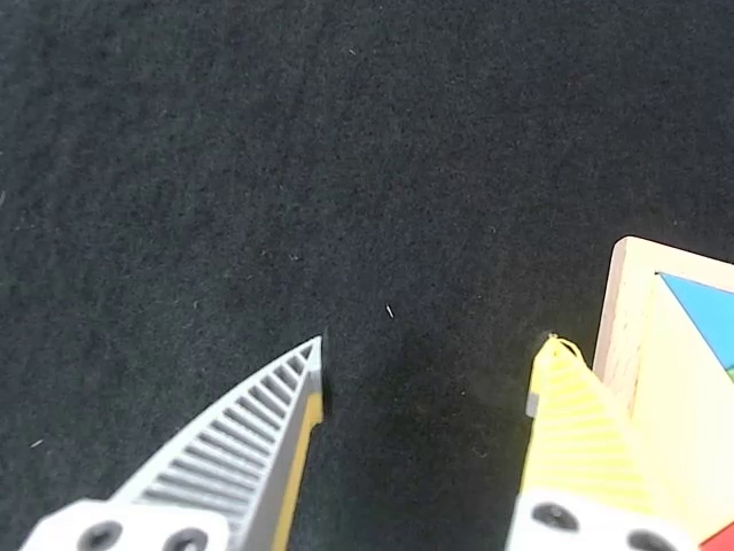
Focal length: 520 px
> distance the surface at (22, 474) and the surface at (278, 411)
Reply in plain English.
Roughly 9.8 cm in a straight line.
> distance the surface at (507, 52) and the surface at (202, 180)
Reply in plain English.
Roughly 12.1 cm in a straight line.
> distance the surface at (314, 300) and the surface at (141, 91)
Reply in plain English.
Roughly 9.8 cm in a straight line.
> How far is the surface at (202, 180) from me, looking through this camera? Reply in plain English.
Roughly 17.8 cm.
> Is the camera more than 4.4 cm away from the surface at (278, 411)? Write 1 for yes and 0 for no.
1
